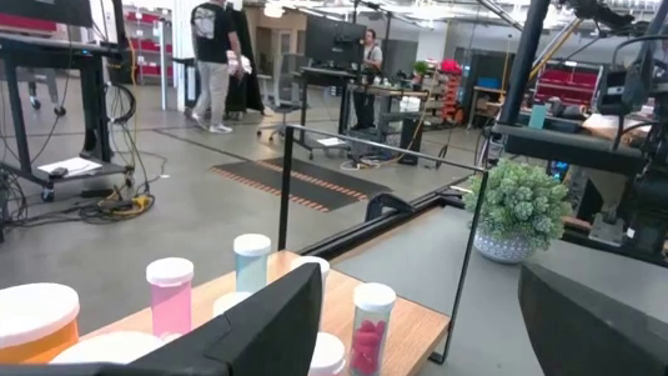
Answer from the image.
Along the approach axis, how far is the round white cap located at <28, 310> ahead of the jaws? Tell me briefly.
80 millimeters in the pointing direction.
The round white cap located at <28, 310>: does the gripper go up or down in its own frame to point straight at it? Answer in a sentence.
It's down.
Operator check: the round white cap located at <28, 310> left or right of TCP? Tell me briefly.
Should be left.
